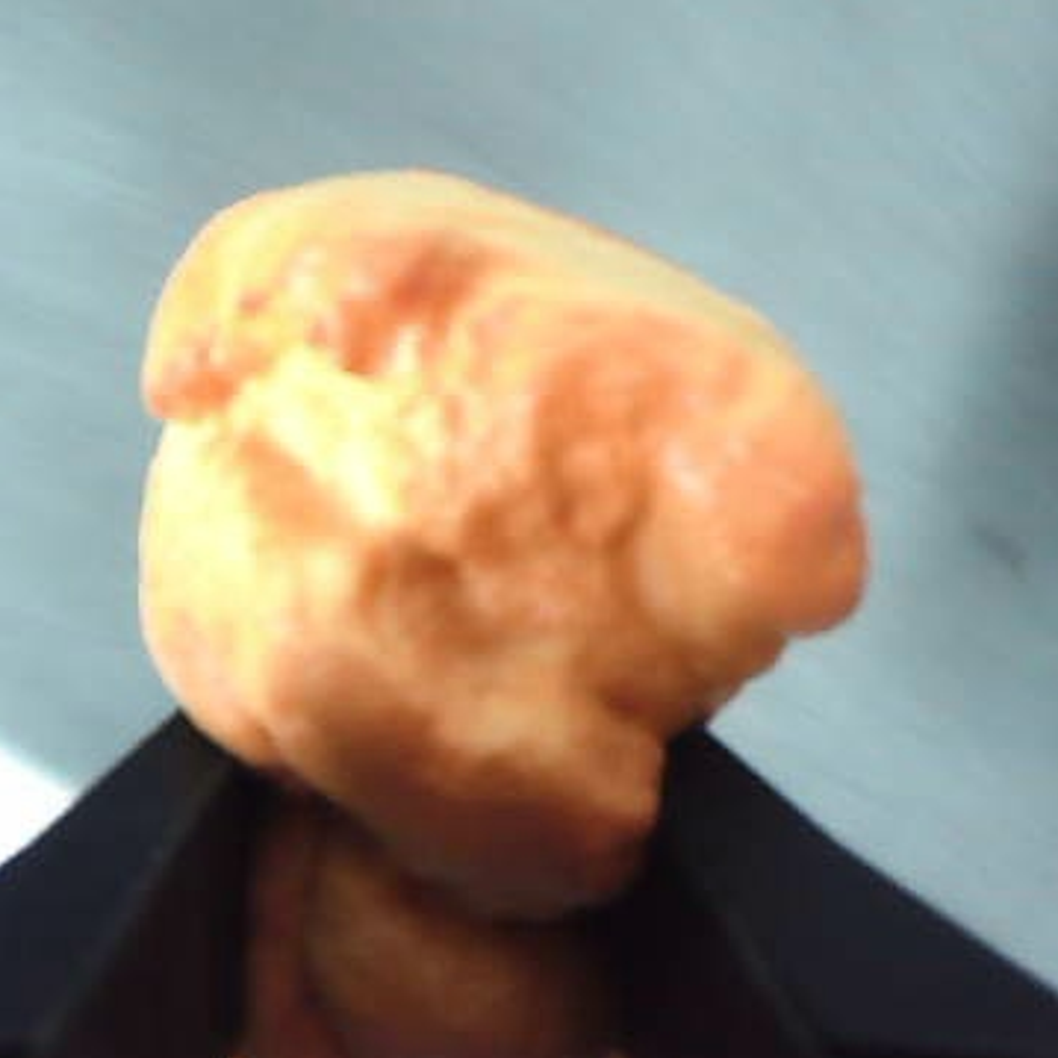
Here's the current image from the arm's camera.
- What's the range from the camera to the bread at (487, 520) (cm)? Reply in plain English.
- 8.0 cm from the camera.
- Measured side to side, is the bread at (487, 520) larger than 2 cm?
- Yes.
